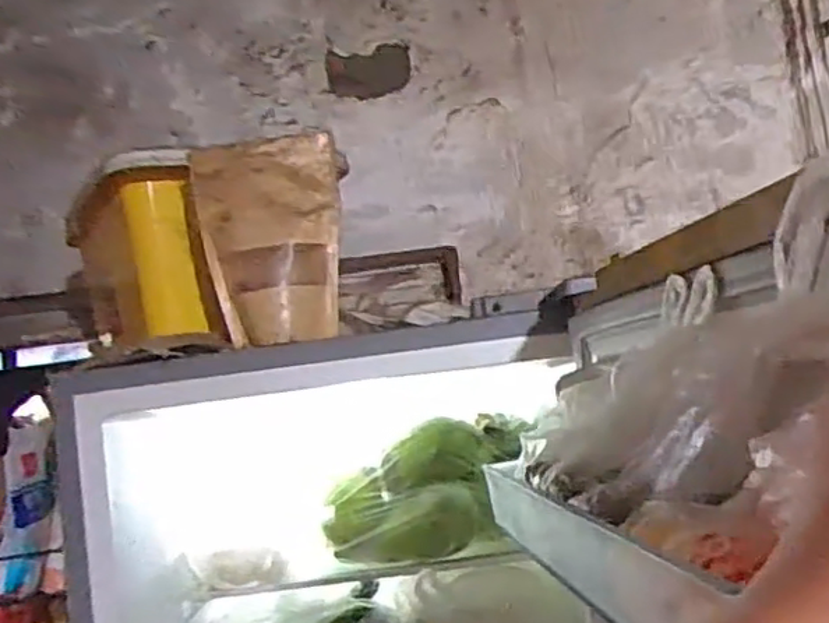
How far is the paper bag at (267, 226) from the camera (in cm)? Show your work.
Edge pixels: (264, 139), (264, 346)
Real span: about 19.9 cm
Span in pixels = 346 - 139 = 207 px
Focal length: about 810 px
Distance = focal length * real span / span in pixels = 810 * 19.9 / 207 = 77.9 cm
